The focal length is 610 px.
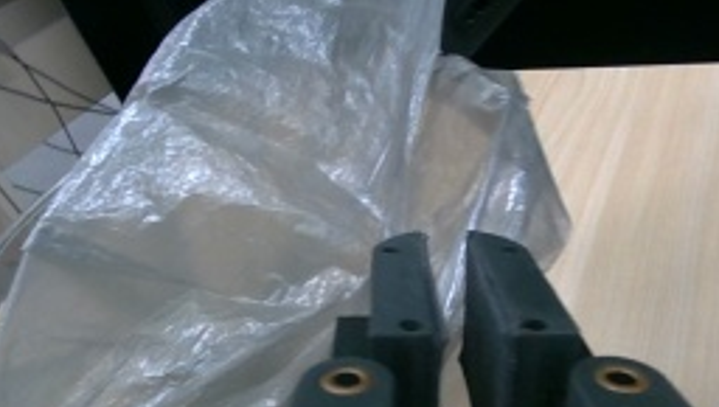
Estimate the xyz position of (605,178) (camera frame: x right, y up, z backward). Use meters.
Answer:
(0.158, 0.016, -0.383)

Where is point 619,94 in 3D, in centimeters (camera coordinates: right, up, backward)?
(19.6, 8.3, -45.3)

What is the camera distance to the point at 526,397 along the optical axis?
7.8cm

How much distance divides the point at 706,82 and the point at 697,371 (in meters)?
0.259

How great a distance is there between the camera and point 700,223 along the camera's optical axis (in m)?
0.327

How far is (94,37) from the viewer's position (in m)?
1.494

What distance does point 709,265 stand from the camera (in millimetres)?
302

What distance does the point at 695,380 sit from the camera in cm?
25.5

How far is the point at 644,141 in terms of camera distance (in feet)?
1.311

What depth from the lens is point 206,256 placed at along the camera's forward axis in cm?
15.6

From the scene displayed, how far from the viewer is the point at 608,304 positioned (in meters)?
0.303

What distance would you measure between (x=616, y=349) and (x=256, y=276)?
0.203 metres

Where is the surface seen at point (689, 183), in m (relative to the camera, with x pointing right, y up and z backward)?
(0.198, 0.012, -0.354)

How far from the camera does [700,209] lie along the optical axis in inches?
13.19
